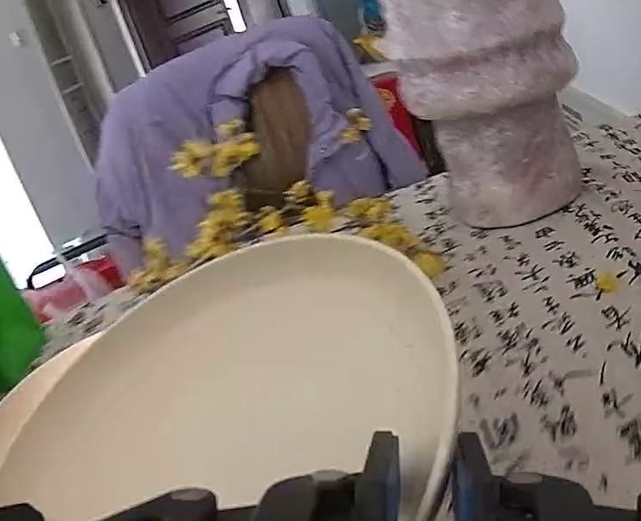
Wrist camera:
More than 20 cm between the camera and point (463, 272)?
yes
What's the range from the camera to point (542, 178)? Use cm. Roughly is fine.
46 cm
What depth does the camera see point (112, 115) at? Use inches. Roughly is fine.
46 in
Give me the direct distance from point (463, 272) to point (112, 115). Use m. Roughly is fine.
0.94 m
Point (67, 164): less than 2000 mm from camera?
no
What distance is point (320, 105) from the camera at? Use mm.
1065 mm
